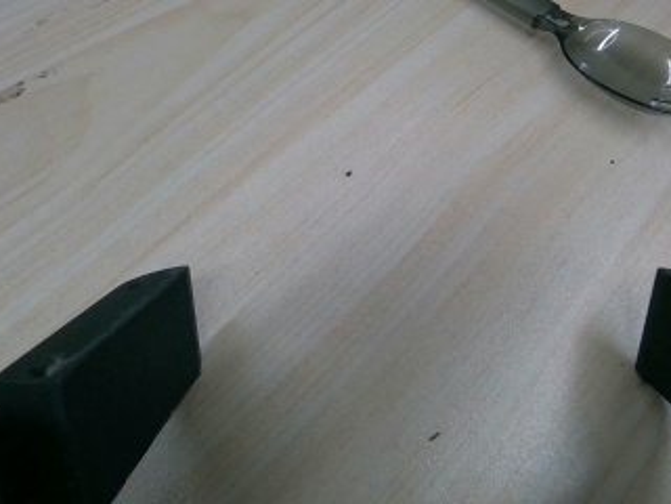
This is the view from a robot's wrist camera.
the spot at pixel <11, 61> distance to camera ... 15 cm.
nearest pick (the spot at pixel <212, 30>, the spot at pixel <592, 106>) ... The spot at pixel <592, 106>.
camera-to-spot at pixel <542, 290> distance ... 10 cm.
estimated depth of the spot at pixel <70, 261> ... 12 cm.
more distant: the spot at pixel <625, 280> or the spot at pixel <24, 64> ... The spot at pixel <24, 64>.
